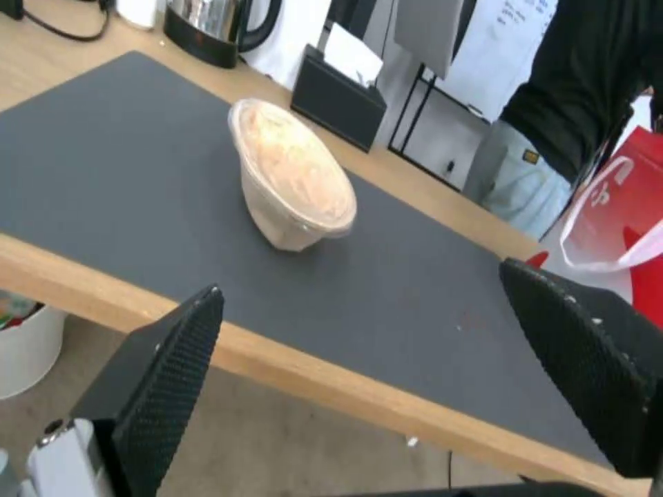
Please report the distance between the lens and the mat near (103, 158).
0.34 metres.
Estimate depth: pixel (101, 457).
0.06 metres.
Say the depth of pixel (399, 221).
0.60 metres.
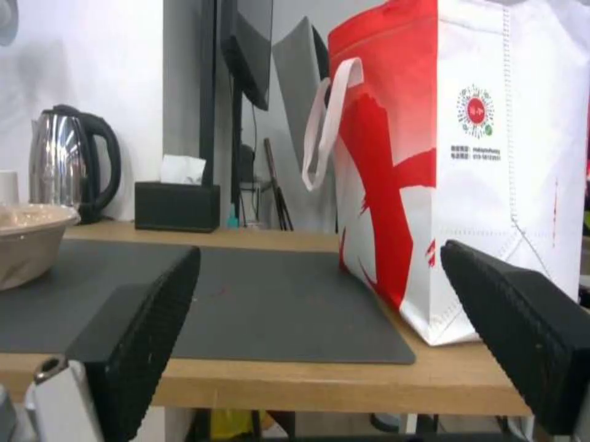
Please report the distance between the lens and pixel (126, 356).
0.07 metres.
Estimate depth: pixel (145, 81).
0.87 metres.
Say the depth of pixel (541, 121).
0.32 metres.
